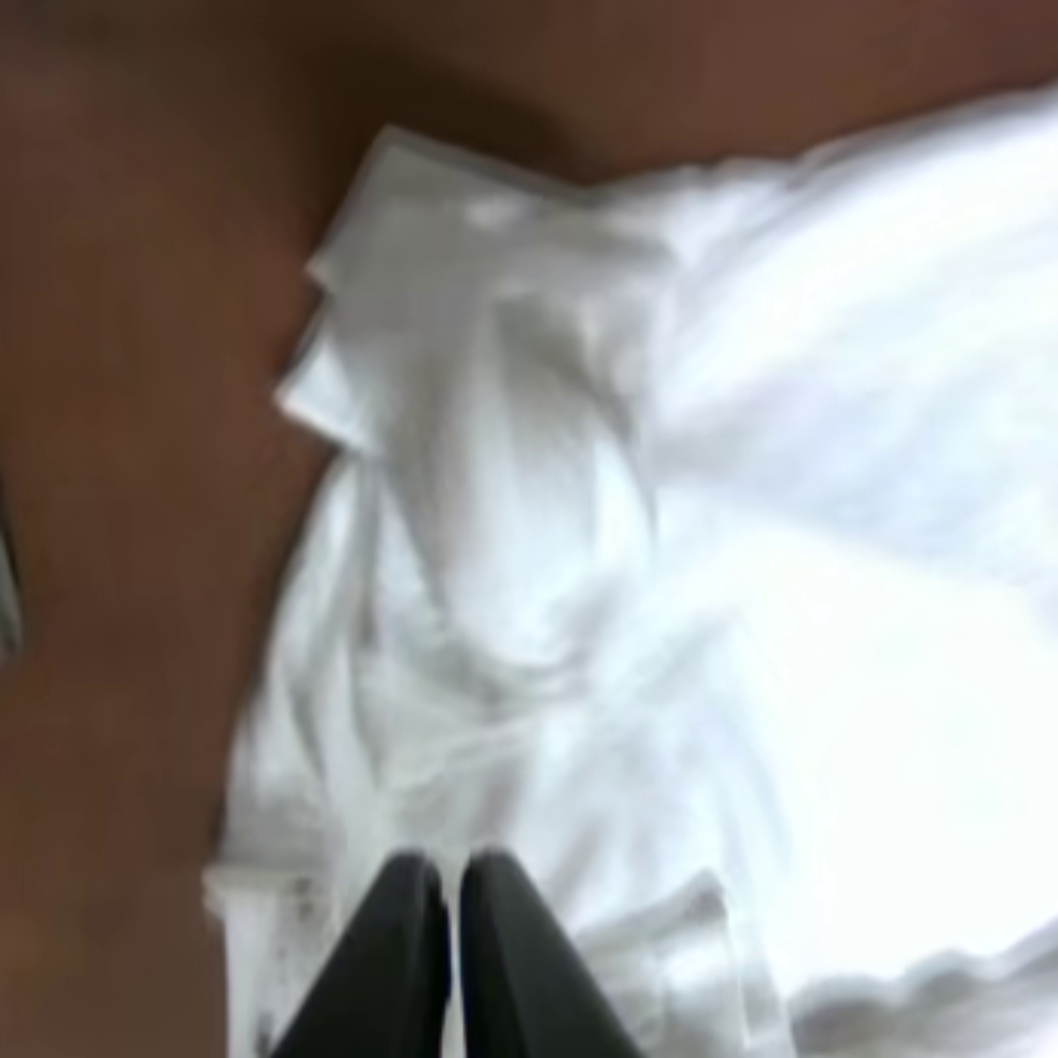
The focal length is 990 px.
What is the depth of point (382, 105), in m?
0.262
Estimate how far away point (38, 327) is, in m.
0.274
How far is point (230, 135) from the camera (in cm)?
26.5
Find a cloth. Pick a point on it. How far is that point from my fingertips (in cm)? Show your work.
Where the fingertips would meet: at (442, 901), depth ≈ 9.5 cm
Cloth: at (855, 593), depth ≈ 27.2 cm
Forward = object depth - fingertip depth = 27.2 - 9.5 = 17.7 cm
Right of the fingertips ≈ 11.2 cm
Down from the fingertips ≈ -2.2 cm
Total distance = sqrt(forward^2 + right^2 + down^2) = sqrt(17.7^2 + 11.2^2 + (-2.2)^2) = 21.1 cm
